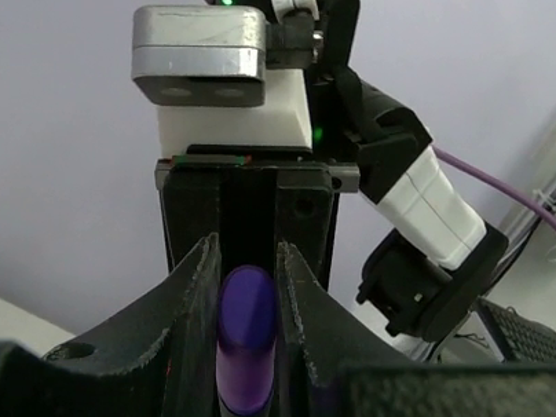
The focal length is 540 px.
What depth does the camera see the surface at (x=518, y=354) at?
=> Roughly 74.7 centimetres.
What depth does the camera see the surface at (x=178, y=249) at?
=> Roughly 20.2 centimetres.
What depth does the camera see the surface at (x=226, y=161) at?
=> Roughly 20.4 centimetres.
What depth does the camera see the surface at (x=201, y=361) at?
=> Roughly 9.7 centimetres.
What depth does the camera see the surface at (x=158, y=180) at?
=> Roughly 20.7 centimetres.
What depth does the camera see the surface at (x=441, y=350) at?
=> Roughly 83.4 centimetres.
